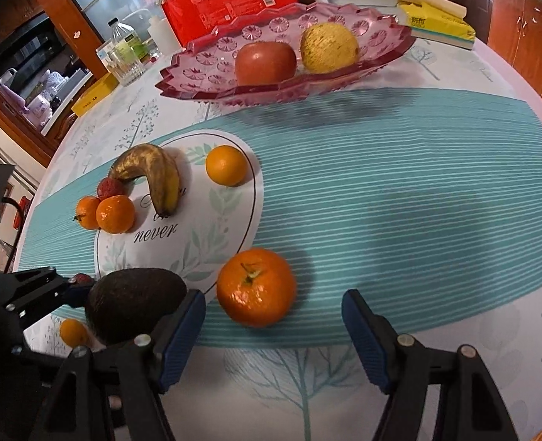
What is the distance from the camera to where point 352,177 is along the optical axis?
168mm

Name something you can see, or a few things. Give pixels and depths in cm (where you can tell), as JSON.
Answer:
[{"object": "pear", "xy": [329, 46], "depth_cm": 17.2}, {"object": "apple", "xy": [265, 62], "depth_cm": 19.2}, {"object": "pink glass bowl", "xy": [210, 67]}, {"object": "large orange", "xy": [255, 286], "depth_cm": 11.4}]

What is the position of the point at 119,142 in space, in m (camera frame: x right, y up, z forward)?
(-0.238, 0.125, 0.303)

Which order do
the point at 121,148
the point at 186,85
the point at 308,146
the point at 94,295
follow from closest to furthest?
the point at 94,295 < the point at 308,146 < the point at 186,85 < the point at 121,148

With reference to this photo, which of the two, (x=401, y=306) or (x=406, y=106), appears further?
(x=406, y=106)

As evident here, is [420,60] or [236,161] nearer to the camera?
[236,161]

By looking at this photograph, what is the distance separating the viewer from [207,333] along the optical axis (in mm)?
145

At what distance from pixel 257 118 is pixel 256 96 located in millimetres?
80

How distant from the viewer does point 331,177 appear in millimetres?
173

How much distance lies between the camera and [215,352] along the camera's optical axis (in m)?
0.137

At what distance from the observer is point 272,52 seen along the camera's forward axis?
189 mm

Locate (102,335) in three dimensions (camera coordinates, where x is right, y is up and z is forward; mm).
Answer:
(-109, -72, 110)

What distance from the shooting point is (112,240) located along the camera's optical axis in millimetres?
210

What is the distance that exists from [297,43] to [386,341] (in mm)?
356

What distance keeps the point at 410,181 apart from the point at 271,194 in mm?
109

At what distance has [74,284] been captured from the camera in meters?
0.125

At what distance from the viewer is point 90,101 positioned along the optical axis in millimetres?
500

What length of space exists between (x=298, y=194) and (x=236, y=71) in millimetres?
161
